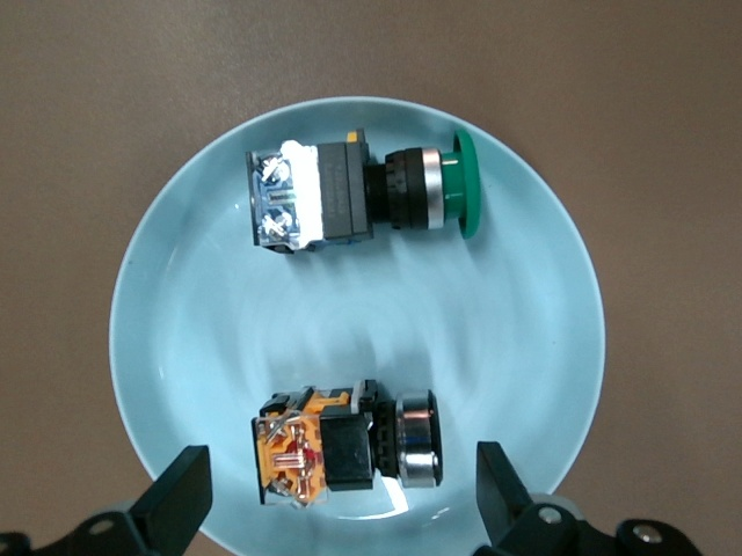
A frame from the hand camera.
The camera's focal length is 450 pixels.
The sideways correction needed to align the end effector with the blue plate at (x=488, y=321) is 5.6 centimeters right.
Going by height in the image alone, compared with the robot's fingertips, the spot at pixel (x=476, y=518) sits lower.
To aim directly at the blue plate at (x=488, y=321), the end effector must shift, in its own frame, up.
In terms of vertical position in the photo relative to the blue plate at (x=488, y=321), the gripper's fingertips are further down.
